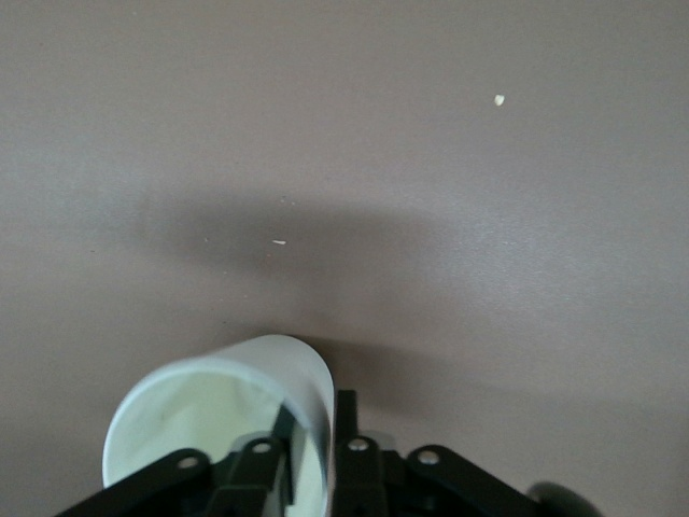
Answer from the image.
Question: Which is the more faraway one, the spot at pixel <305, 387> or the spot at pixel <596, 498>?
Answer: the spot at pixel <596, 498>

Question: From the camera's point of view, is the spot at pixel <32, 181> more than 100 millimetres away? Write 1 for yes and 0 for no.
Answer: 1

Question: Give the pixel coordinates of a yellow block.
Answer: not in frame

